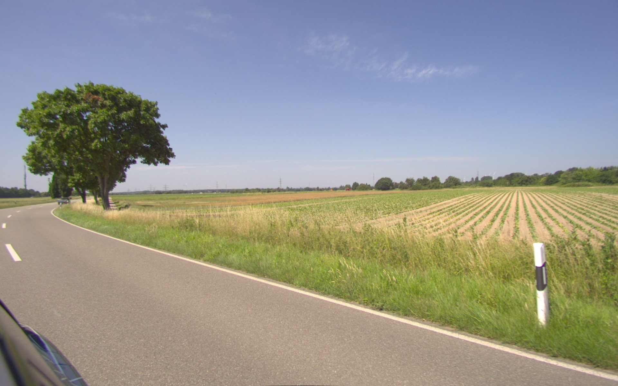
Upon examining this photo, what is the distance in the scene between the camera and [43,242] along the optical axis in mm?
10916

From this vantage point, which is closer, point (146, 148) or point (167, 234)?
point (167, 234)

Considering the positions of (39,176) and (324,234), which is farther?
(39,176)

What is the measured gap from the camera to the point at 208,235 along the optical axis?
356 inches

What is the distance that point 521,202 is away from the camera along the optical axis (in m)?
45.9

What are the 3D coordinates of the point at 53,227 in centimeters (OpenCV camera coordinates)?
(-1340, 185, 1716)

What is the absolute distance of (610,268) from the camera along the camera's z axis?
476 centimetres

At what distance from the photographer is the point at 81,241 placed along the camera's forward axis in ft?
36.7

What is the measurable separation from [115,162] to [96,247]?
23619 mm

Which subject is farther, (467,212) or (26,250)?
(467,212)

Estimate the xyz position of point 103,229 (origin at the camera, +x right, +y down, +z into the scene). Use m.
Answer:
(-8.82, 1.62, 14.10)

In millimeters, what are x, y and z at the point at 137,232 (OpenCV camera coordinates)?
(-6159, 1466, 11869)

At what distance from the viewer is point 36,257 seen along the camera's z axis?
8.08 metres

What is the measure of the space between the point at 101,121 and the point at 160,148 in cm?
488

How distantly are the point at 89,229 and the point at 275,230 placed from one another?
11.7 metres

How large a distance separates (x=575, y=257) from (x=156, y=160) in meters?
28.7

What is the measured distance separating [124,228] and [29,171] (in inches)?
1649

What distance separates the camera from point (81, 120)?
23.0 meters

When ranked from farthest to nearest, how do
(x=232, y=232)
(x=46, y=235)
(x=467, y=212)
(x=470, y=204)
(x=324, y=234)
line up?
1. (x=470, y=204)
2. (x=467, y=212)
3. (x=46, y=235)
4. (x=232, y=232)
5. (x=324, y=234)

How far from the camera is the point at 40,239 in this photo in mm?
11933

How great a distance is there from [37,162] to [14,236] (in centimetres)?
4203

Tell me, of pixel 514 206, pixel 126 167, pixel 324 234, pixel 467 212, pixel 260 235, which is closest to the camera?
pixel 324 234

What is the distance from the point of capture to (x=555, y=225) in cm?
2095
